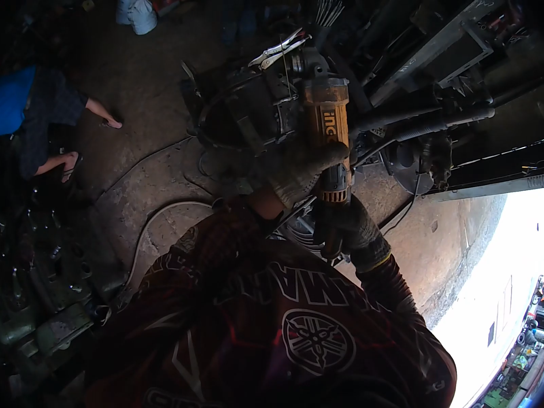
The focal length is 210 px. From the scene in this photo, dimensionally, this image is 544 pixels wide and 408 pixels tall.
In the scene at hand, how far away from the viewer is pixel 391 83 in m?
0.517

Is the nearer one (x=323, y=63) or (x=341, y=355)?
(x=341, y=355)

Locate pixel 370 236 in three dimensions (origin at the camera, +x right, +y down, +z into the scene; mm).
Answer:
(167, 55, 326)

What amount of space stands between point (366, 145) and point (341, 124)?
0.397 m

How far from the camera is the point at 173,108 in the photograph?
149.6 centimetres

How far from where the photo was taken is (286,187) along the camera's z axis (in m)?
0.306

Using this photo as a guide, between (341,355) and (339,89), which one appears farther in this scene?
(339,89)

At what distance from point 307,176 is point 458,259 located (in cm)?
300.3

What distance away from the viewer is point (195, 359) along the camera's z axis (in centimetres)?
12.6

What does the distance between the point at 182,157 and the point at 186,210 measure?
15.22 inches

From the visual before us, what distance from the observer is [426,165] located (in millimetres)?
452

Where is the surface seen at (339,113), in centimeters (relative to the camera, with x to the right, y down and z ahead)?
(9.5, -12.7, 26.3)

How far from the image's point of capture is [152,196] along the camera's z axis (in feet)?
4.409

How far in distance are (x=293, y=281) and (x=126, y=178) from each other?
1620 millimetres

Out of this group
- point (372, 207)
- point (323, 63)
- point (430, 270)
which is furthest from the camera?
point (430, 270)

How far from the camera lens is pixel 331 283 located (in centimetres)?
30.0

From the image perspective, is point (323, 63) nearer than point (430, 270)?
Yes

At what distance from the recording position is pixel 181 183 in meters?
1.365

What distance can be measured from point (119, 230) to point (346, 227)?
1.648 m

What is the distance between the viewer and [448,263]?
70.31 inches

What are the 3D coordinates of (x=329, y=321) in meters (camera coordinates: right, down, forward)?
(0.069, 0.140, 0.215)

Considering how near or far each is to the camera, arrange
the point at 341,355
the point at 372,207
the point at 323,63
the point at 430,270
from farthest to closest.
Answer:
1. the point at 430,270
2. the point at 372,207
3. the point at 323,63
4. the point at 341,355

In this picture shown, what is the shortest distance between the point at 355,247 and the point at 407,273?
1801 mm
